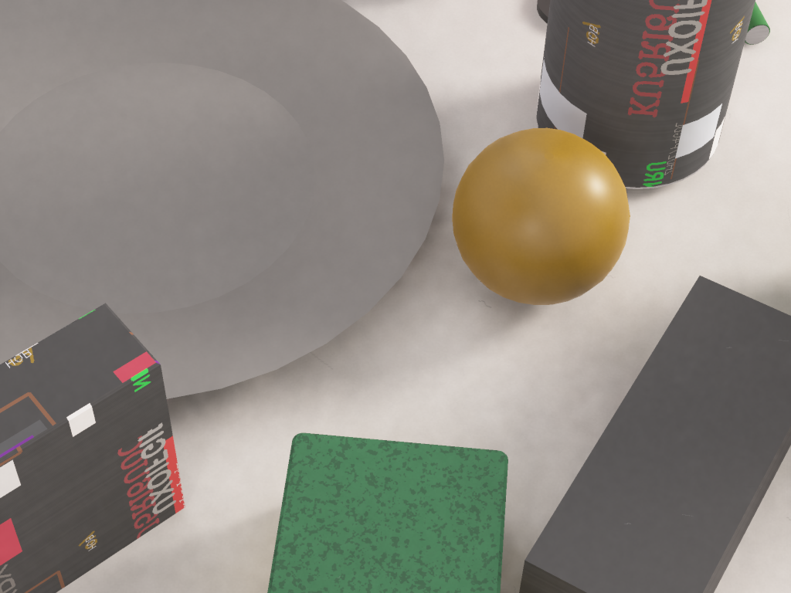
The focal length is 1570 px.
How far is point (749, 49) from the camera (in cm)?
59.6
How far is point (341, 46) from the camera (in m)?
0.572
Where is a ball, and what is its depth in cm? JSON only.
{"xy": [541, 216], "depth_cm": 47.6}
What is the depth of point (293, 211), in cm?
53.6
